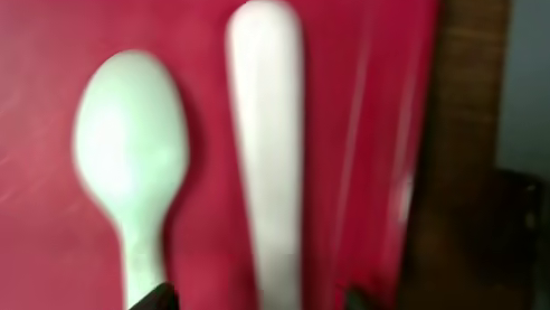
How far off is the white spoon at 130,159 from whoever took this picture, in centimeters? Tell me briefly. Seen from the camera, the white spoon at 130,159 lies at a depth of 11.1 centimeters.
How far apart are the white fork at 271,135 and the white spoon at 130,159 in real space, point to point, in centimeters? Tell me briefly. From the white fork at 271,135 to the white spoon at 130,159 it is 4.4 centimeters.
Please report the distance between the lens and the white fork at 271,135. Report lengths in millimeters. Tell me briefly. Along the camera's viewing axis, the white fork at 271,135 is 114 millimeters out.
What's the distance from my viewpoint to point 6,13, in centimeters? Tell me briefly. The range from the camera to point 6,13 is 11.5 centimeters.
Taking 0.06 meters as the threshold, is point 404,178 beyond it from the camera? Yes.
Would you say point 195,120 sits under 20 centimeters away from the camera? Yes.
